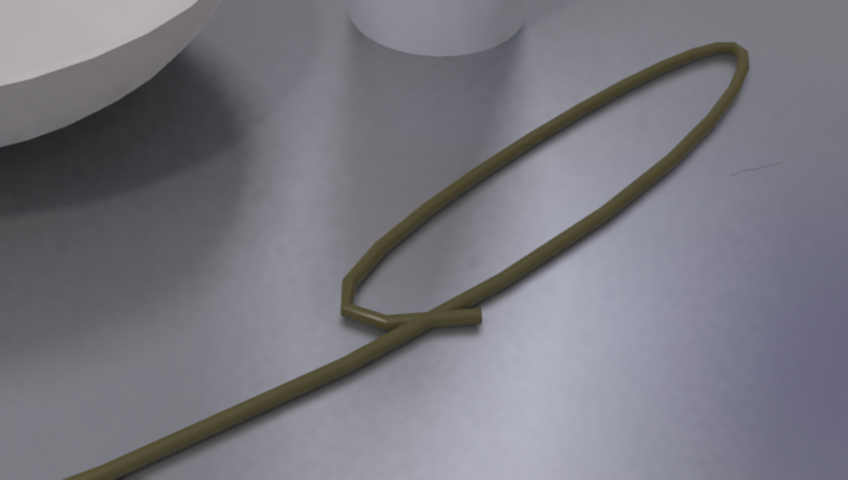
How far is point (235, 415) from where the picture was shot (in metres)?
0.23

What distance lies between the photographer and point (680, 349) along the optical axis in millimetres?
256

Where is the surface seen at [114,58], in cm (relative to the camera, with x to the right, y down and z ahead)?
(-7.6, -4.4, 26.5)

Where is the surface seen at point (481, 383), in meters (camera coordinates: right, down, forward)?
(0.013, 0.033, 0.246)

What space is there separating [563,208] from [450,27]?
0.08 meters

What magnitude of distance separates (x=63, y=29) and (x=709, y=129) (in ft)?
0.67

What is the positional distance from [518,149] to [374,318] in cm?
7.8

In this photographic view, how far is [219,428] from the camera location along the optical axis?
0.23m

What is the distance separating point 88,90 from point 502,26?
0.14 meters

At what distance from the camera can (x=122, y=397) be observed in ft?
0.79

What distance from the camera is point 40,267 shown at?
27.1 cm

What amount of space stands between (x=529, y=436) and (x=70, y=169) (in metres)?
0.15

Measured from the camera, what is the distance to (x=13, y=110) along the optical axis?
25.8 cm

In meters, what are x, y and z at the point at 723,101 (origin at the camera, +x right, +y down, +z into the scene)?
(0.090, -0.042, 0.327)

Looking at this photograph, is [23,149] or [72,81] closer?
[72,81]

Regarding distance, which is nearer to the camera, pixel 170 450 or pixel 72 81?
pixel 170 450

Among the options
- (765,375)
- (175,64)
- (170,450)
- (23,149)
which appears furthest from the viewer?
(175,64)

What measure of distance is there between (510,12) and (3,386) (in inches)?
7.65

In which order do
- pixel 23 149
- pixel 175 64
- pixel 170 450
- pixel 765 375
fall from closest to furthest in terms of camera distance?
1. pixel 170 450
2. pixel 765 375
3. pixel 23 149
4. pixel 175 64

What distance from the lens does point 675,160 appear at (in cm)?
30.6

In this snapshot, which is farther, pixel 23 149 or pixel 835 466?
pixel 23 149

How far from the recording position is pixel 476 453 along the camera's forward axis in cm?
23.2

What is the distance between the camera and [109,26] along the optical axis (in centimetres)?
34.7
